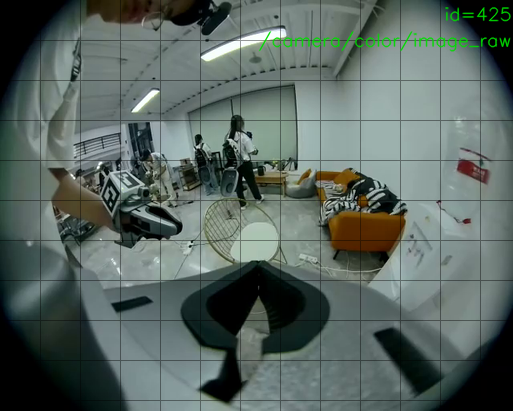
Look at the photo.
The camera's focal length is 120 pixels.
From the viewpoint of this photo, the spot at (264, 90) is 242 centimetres away.
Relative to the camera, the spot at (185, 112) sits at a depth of 300 centimetres.
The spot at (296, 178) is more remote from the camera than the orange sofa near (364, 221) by 201 centimetres.
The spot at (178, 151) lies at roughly 368 centimetres from the camera.
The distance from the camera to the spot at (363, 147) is 147 centimetres.
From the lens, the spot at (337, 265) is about 103 centimetres away.
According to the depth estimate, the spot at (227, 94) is 256 centimetres from the camera.
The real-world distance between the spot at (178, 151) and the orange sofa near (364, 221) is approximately 513 centimetres.
